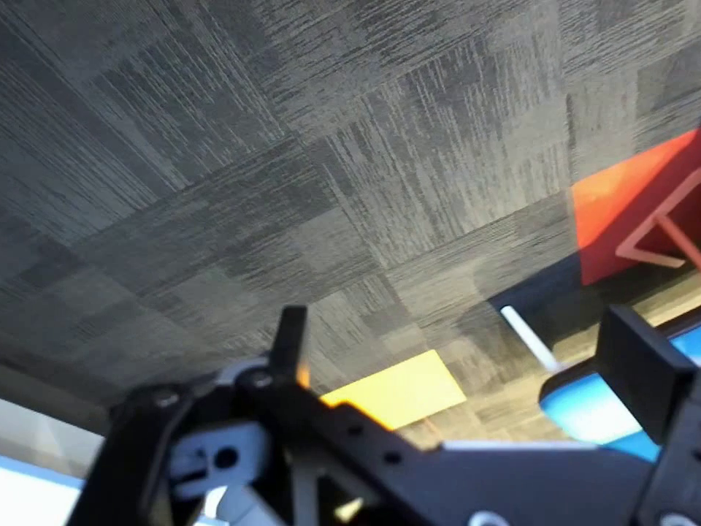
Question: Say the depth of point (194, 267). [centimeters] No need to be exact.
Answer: 145

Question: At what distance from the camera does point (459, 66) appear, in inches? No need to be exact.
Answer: 47

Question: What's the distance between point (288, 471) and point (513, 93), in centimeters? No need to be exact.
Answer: 132

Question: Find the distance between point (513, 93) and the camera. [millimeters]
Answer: 1276

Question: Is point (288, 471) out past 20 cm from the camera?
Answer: No

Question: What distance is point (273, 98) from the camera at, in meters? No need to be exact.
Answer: 1.13

